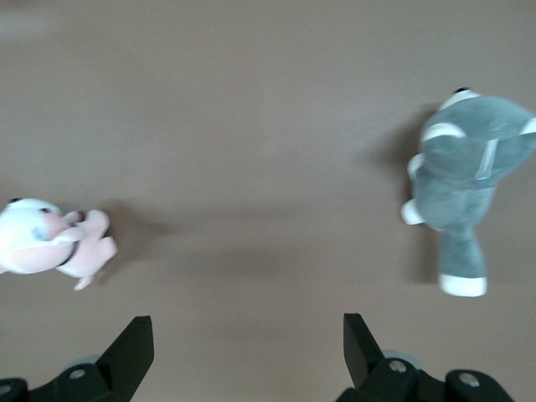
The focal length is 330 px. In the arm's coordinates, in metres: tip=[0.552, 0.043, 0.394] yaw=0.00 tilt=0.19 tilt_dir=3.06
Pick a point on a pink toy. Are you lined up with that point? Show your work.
Pink toy: at (42, 240)
Where the gripper would land: (305, 213)
Offset right in the image: about -0.363 m
Offset up in the image: about -0.022 m
Image right, in the arm's axes = (cos(yaw), sin(yaw)) = (cos(0.00), sin(0.00)) = (1.000, 0.000)
Image up, in the arm's axes = (-sin(yaw), cos(yaw)) = (0.000, 1.000)
Move = offset right * image right + offset up * image up = -0.363 * (1.000, 0.000) + (-0.022) * (0.000, 1.000) = (-0.363, -0.022) m
Goal = tip + move = (0.552, 0.043) + (-0.363, -0.022) = (0.189, 0.021) m
Distance to move = sqrt((-0.363)^2 + (-0.022)^2) = 0.364 m
Lined up (within 0.02 m)? 0.364 >= 0.02, so no
